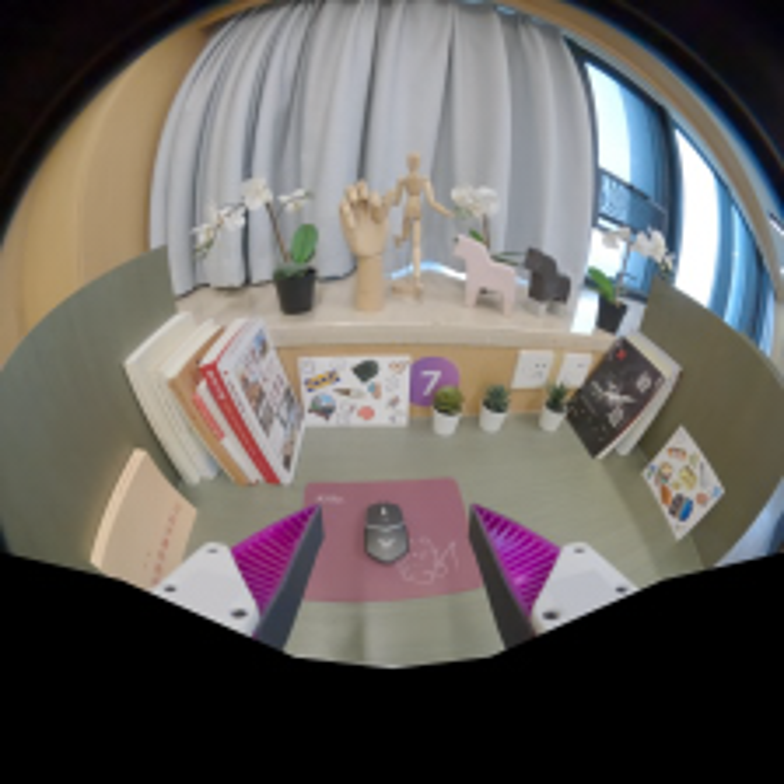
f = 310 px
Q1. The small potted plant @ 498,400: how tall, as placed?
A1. 9.5 cm

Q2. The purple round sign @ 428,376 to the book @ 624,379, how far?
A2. 45.0 cm

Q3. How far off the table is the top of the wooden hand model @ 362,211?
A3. 44.4 cm

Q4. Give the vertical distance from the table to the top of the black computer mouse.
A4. 3.9 cm

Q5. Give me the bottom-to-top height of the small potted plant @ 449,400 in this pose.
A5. 9.3 cm

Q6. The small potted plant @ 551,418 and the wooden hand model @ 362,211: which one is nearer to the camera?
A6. the wooden hand model

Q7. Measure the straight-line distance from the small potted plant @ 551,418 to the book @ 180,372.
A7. 70.6 cm

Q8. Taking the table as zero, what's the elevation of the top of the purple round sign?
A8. 13.3 cm

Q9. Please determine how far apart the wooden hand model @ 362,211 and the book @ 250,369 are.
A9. 33.3 cm

